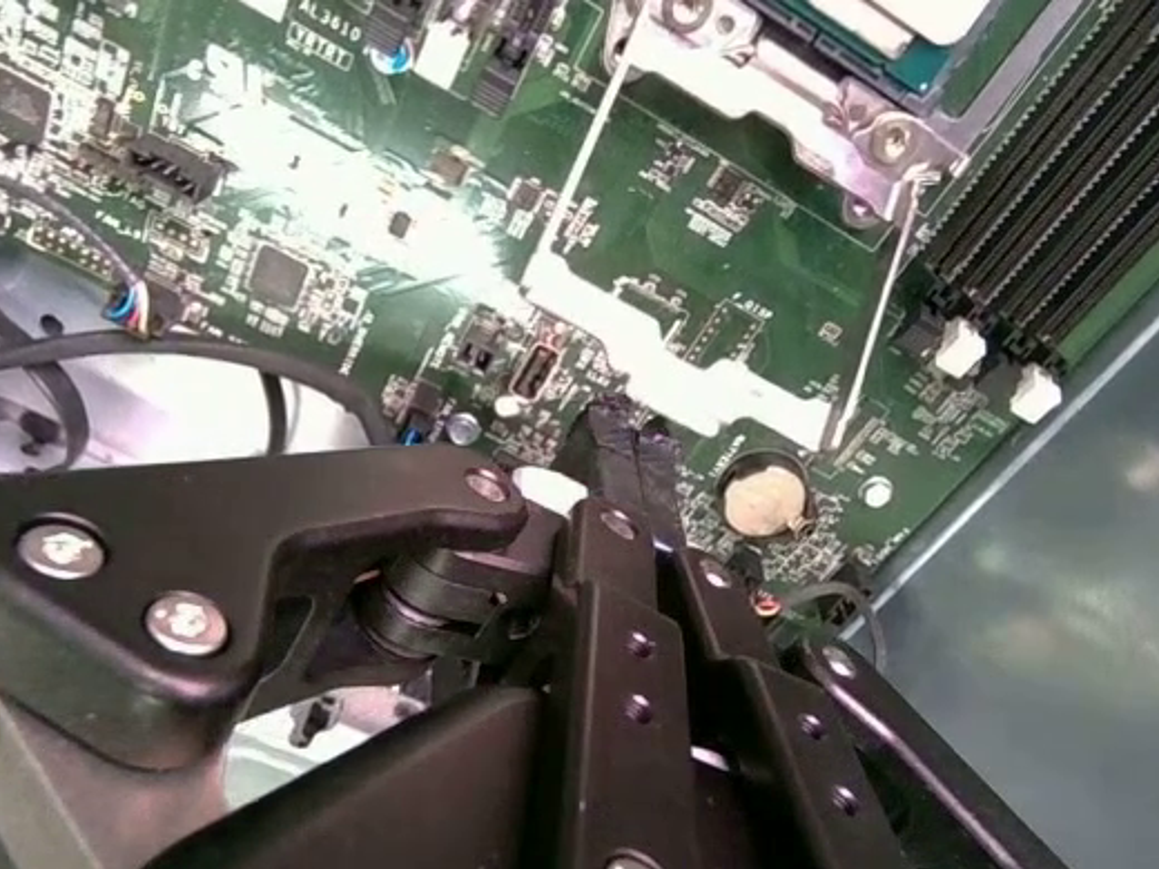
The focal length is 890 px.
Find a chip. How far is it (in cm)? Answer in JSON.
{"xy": [21, 105], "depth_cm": 17.6}
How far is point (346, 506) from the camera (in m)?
0.096
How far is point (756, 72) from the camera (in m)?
0.160
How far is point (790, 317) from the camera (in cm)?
19.2
